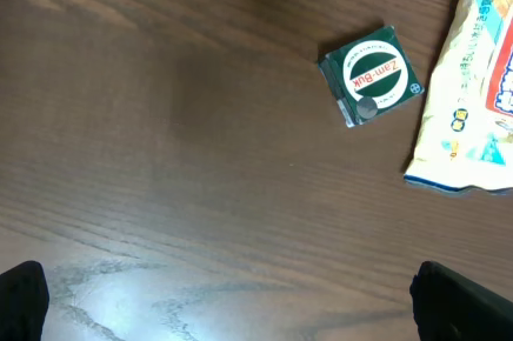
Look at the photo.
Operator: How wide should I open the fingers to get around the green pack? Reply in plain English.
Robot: 6.5 centimeters
